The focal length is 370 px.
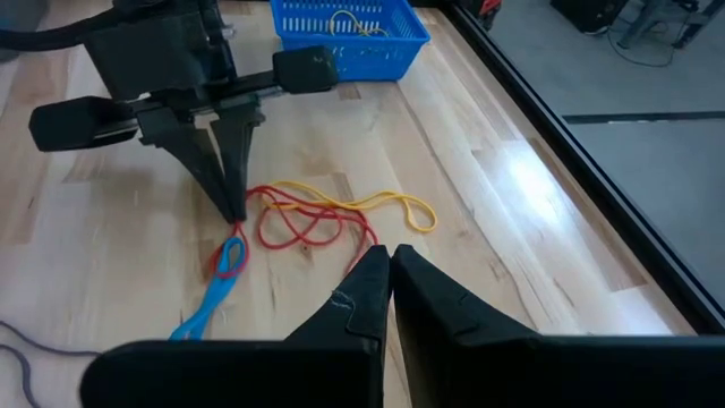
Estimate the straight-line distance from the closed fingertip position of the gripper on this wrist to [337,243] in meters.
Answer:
0.17

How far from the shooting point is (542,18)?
2.65m

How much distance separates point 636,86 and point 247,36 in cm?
266.0

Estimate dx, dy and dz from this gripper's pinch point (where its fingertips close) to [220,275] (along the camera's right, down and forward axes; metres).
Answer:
(-0.102, 0.030, 0.131)

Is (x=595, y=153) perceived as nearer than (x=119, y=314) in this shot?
No

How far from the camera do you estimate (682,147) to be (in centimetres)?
192.5

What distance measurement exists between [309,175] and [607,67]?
2.75 metres

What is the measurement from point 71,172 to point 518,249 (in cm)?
34.7

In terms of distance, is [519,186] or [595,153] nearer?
[519,186]

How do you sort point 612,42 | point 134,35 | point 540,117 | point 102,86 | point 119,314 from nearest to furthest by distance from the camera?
1. point 134,35
2. point 119,314
3. point 102,86
4. point 540,117
5. point 612,42

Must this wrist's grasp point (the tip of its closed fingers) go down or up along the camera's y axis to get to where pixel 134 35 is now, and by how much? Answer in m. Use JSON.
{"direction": "up", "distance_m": 0.097}

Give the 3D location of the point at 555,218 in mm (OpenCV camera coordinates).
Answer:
(174, 15, 327)

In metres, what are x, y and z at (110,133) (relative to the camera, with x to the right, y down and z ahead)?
(-0.161, -0.044, 0.235)

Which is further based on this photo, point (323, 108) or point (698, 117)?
point (698, 117)

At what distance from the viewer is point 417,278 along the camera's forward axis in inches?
3.25

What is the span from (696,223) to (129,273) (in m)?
2.10

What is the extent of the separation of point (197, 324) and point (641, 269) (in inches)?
13.64

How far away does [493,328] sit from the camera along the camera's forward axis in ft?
0.20

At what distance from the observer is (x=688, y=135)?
2013 mm

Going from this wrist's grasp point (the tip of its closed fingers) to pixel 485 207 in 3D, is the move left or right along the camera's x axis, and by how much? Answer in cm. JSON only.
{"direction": "right", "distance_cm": 9.8}

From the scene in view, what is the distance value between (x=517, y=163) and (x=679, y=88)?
2821 mm

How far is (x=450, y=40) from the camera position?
0.49 meters

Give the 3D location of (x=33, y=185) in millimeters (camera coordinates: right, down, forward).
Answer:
(-231, -11, 258)

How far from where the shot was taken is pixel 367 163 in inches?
12.89

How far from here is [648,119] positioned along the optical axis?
6.696 feet

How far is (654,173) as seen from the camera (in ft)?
5.72

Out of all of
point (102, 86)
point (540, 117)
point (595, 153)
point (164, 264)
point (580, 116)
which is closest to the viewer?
point (164, 264)
